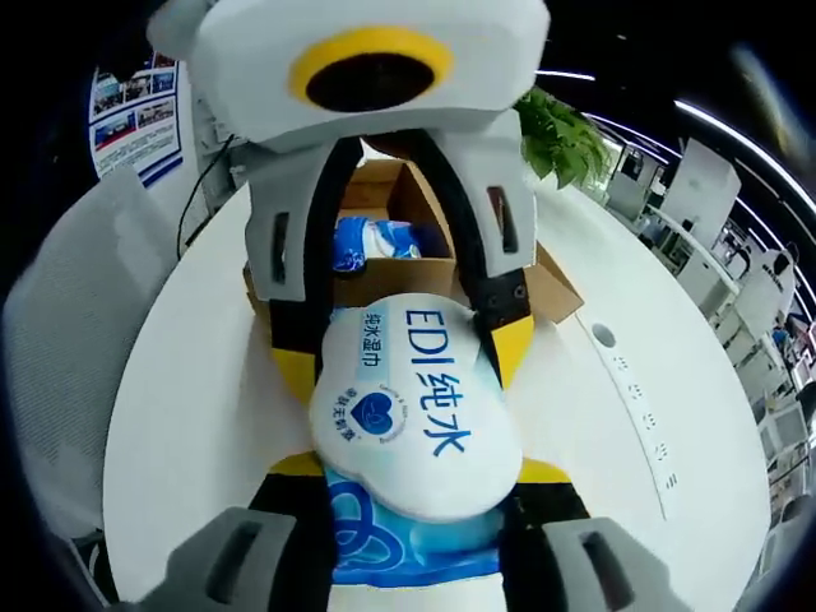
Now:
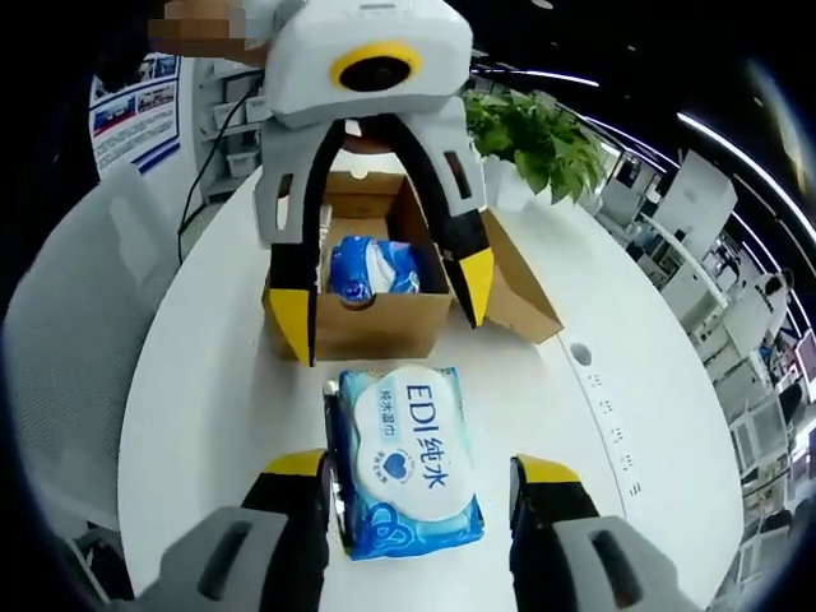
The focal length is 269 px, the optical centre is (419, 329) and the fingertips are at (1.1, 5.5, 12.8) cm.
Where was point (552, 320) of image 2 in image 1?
[570, 292]
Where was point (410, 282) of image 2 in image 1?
[410, 255]
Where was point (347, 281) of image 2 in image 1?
[340, 256]
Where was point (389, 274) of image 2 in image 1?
[387, 250]
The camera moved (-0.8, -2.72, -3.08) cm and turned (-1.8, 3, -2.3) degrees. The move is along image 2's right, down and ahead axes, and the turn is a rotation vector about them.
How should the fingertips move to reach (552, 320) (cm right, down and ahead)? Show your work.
Match in image 1: (570, 292)
Lens distortion: too large to triangulate
Estimated depth ≈ 26.1 cm
Right of the camera ≈ 14.1 cm
Down from the camera ≈ -1.0 cm
From the fingertips = (right, down, depth) - fingertips = (14.1, -1.0, 26.1) - (1.1, 5.5, 12.8) = (13.0, -6.5, 13.3) cm
Would the fingertips close on that exact spot? no
